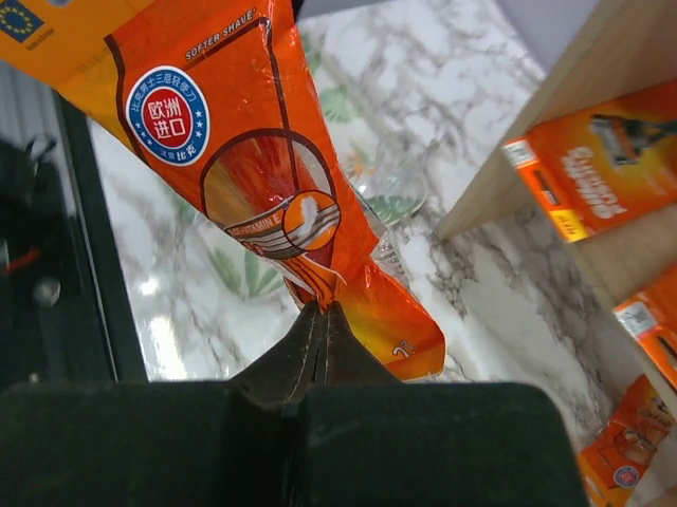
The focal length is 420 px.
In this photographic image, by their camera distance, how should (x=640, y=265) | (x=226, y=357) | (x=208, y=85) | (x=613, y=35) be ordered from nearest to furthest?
1. (x=208, y=85)
2. (x=613, y=35)
3. (x=640, y=265)
4. (x=226, y=357)

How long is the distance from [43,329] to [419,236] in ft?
1.551

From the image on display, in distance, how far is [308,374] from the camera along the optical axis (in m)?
0.084

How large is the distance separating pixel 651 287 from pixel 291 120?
1.042 feet

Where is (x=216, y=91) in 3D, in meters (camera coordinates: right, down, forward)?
(-0.031, -0.041, 0.104)

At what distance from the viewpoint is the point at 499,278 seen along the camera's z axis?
548 millimetres

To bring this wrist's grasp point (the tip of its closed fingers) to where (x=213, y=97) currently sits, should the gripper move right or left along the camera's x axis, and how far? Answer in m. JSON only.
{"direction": "left", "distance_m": 0.026}

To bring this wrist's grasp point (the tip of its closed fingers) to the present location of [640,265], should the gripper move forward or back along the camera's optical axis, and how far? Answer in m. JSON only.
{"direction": "forward", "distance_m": 0.176}

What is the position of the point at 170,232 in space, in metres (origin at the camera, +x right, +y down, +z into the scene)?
(-0.221, -0.030, 0.536)

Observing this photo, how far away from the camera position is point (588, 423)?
0.489m

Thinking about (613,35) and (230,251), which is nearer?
(613,35)

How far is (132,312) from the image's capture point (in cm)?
49.7

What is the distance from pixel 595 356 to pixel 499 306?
0.132 meters

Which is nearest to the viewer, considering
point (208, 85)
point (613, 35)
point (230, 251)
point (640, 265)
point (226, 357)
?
point (208, 85)

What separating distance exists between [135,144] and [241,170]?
3.0cm

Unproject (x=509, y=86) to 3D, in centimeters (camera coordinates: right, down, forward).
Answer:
(27.3, -27.6, 67.1)

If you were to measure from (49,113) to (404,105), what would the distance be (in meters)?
0.519

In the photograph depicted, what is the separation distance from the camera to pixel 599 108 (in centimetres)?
35.4

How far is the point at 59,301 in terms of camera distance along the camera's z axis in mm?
492

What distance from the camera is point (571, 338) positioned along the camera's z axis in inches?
20.68

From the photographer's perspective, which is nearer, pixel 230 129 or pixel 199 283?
pixel 230 129

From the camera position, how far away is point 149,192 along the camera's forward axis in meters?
0.555

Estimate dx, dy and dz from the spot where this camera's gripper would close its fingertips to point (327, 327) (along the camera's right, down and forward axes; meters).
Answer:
(0.002, 0.000, -0.035)

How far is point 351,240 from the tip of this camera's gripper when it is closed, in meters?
0.035

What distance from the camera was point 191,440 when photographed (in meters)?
0.032

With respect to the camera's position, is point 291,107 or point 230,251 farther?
point 230,251

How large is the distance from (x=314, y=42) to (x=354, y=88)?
0.111 metres
